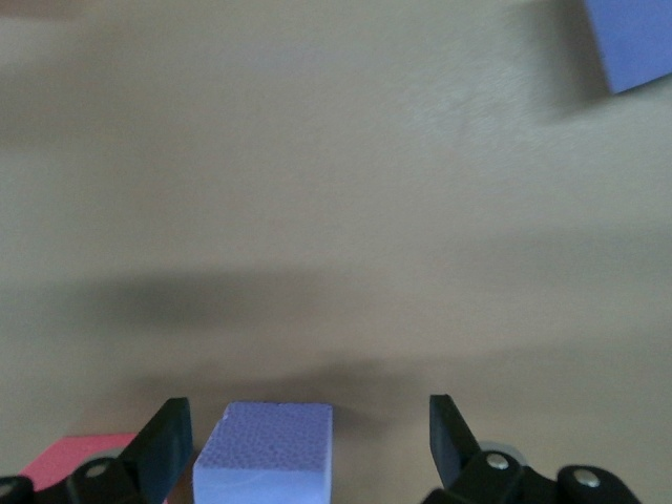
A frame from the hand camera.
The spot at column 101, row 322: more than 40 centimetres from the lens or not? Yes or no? no
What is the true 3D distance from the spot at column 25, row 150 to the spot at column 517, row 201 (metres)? 0.263 metres
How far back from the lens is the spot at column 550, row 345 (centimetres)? 21.8 centimetres
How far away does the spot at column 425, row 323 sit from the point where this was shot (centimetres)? 22.0 centimetres
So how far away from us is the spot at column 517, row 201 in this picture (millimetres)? 208 millimetres
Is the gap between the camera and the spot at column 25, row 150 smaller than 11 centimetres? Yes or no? no
